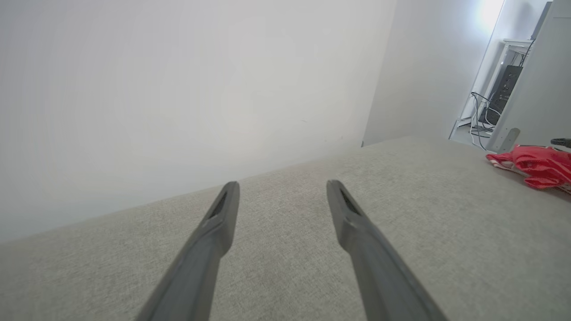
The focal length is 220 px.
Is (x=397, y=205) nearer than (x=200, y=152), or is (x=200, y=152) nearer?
(x=397, y=205)

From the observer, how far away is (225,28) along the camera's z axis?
345 millimetres

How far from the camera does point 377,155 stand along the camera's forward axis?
1.339ft

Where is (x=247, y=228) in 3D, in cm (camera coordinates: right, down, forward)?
(-3.8, 7.6, 22.5)

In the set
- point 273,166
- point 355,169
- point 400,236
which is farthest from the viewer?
point 273,166

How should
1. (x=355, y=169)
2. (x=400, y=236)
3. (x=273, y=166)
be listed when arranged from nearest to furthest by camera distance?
(x=400, y=236) → (x=355, y=169) → (x=273, y=166)

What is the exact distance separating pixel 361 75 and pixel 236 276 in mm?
552

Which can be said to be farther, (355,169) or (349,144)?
(349,144)

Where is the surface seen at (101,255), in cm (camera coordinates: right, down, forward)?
(-16.6, 9.2, 19.2)

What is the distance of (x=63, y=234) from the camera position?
21.4cm

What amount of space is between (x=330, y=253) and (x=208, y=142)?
305 millimetres

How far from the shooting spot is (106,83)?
29.4cm

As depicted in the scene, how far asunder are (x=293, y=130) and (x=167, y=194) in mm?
292

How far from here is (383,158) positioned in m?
0.396

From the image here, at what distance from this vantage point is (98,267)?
0.180 m

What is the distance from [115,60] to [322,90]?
39.0 cm

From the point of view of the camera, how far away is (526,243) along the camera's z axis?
8.46 inches

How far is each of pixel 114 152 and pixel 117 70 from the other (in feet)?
0.405

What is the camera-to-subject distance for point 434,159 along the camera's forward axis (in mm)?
399

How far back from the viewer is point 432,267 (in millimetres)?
185

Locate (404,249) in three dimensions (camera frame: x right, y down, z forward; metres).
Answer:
(0.110, 0.089, 0.202)

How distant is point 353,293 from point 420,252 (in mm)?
82
